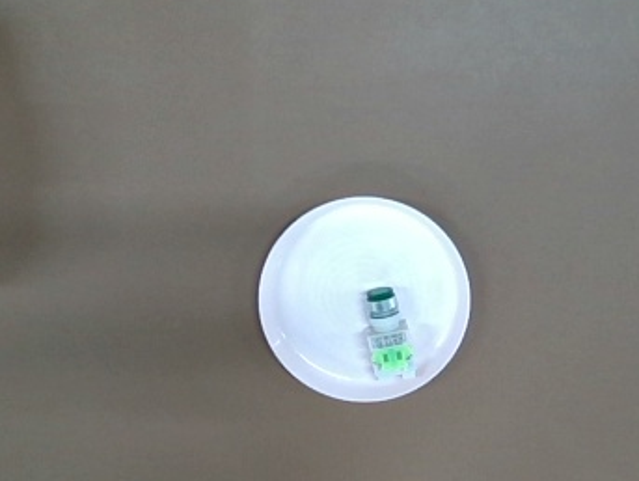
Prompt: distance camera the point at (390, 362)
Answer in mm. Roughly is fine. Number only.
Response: 625

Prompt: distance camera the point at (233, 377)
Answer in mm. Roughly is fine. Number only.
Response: 666

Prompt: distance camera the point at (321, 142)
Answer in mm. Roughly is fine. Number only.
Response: 622

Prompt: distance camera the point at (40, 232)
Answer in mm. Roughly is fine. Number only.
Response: 652

